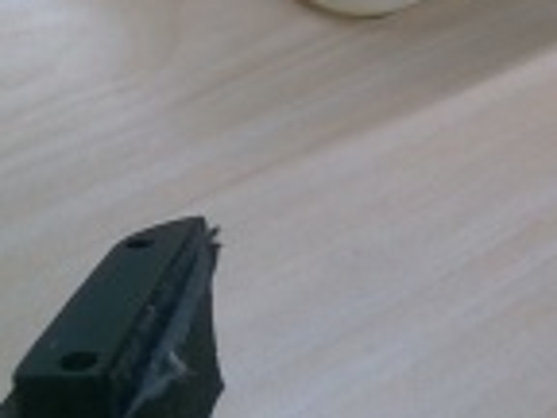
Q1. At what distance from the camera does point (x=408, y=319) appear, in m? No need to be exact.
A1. About 0.19 meters

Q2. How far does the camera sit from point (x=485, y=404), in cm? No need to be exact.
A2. About 18 centimeters

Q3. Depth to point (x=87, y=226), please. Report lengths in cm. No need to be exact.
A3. About 19 centimeters

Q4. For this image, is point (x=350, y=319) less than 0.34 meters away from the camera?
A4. Yes

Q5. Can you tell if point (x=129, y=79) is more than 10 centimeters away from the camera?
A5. Yes

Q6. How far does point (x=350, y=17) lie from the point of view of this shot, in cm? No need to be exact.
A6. About 24 centimeters

